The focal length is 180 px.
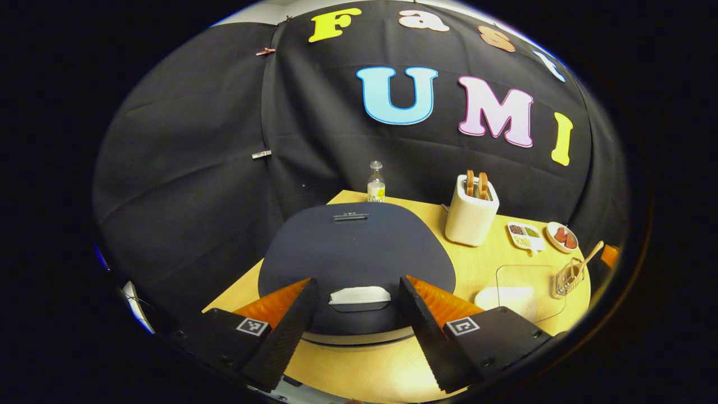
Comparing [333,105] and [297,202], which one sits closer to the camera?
[333,105]

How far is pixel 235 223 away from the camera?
704 mm

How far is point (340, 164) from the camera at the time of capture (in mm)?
778

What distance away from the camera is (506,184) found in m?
0.54

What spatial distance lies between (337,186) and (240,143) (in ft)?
1.78

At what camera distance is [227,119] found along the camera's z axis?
0.55 metres

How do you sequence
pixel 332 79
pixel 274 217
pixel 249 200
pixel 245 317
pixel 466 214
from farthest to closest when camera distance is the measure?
pixel 274 217 → pixel 249 200 → pixel 332 79 → pixel 466 214 → pixel 245 317

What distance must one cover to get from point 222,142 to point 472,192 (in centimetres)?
94.9

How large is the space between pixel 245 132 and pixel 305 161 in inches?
14.38

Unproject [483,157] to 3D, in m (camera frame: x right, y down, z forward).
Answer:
(0.478, -0.208, 0.542)

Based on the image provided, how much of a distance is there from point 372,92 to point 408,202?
53.4cm

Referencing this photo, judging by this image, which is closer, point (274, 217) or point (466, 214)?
point (466, 214)

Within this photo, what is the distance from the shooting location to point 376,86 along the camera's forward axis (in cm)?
56.8

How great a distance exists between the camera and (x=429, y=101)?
52.4 centimetres

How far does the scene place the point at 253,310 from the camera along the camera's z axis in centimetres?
8.2

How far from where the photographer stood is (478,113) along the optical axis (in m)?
0.47

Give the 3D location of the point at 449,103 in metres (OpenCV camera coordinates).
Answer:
(0.333, -0.427, 0.499)

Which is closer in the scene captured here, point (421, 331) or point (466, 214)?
point (421, 331)

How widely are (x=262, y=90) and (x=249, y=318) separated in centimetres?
108.8

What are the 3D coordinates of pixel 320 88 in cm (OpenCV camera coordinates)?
(-17.7, -61.0, 65.0)

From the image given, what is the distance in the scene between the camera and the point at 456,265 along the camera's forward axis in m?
0.39

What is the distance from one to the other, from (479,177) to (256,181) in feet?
3.11

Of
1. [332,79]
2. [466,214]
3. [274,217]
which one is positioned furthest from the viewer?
[274,217]
